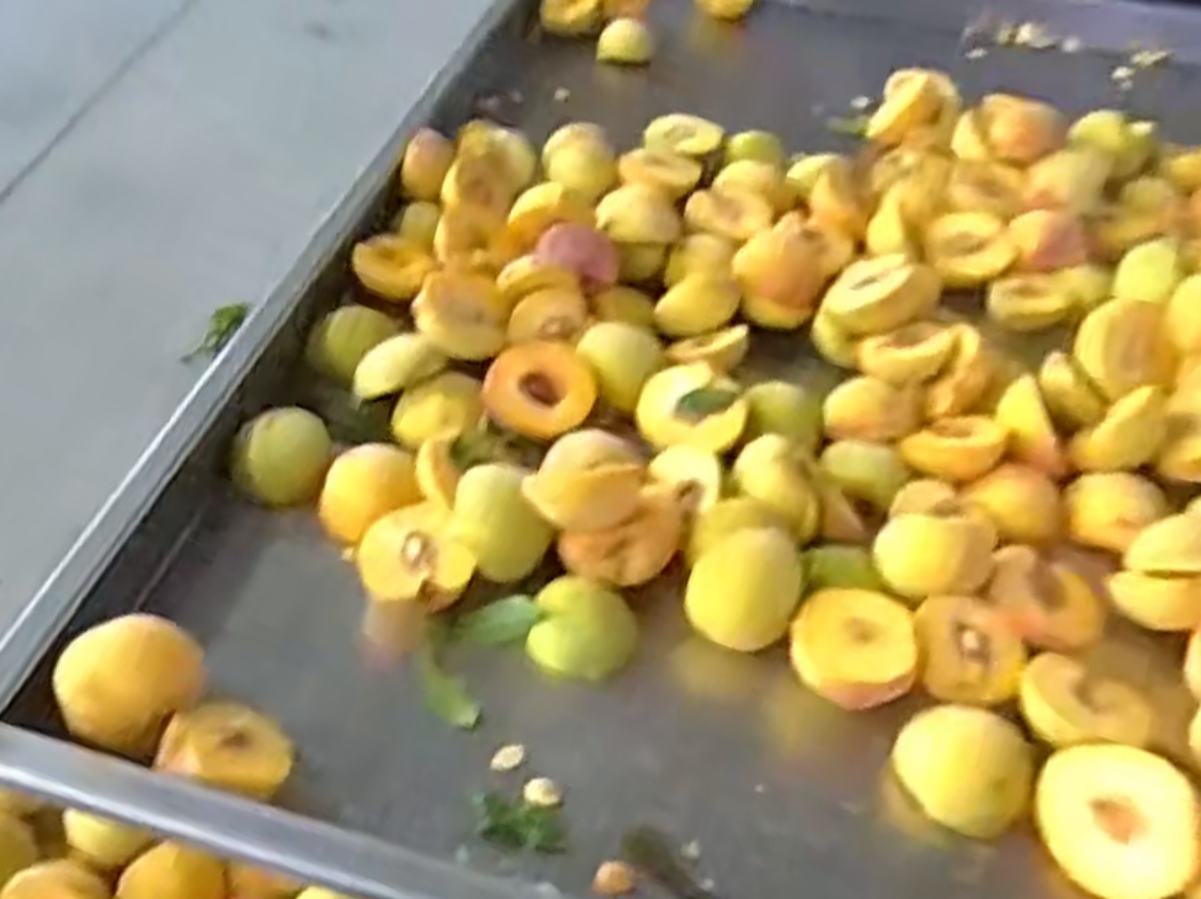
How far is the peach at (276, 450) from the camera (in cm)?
69.9
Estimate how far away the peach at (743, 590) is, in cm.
61.3
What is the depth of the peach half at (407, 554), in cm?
64.0
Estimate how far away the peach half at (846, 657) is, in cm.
59.5
